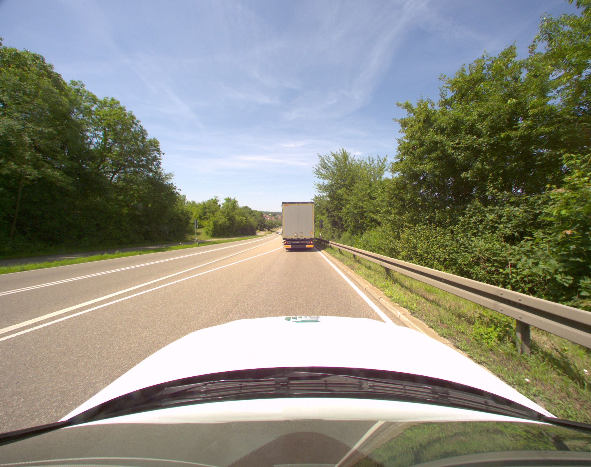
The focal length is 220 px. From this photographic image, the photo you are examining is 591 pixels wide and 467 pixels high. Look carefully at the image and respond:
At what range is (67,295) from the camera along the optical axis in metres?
5.65

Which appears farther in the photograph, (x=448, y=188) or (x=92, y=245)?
(x=92, y=245)

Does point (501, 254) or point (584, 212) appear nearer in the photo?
point (584, 212)

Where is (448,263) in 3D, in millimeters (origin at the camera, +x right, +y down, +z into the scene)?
(4721, 978, 7030)

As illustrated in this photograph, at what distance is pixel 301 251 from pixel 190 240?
98.4 feet

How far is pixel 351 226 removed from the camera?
2141 centimetres

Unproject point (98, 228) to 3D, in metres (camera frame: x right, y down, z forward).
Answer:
(-21.77, -0.44, 23.90)

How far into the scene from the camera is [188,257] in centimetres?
1470

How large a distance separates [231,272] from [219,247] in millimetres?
15963

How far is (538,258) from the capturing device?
13.0 feet

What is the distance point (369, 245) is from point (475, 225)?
847 cm

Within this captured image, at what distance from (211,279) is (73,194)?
1936cm

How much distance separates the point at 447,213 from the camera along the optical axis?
774 cm

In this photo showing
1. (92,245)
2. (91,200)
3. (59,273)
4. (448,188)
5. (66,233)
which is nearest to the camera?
(448,188)

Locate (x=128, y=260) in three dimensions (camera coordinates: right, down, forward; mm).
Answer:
(-10291, 1651, 13260)

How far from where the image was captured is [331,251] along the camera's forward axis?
1611cm

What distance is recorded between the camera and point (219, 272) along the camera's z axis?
8.75 metres

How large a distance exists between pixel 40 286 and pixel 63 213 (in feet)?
59.2

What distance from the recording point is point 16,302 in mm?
5089

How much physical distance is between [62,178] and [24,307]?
16.4m

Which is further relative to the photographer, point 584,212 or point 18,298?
point 18,298

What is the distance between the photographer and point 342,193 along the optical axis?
76.0 feet

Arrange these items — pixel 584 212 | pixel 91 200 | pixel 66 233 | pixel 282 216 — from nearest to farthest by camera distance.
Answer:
pixel 584 212 → pixel 282 216 → pixel 66 233 → pixel 91 200
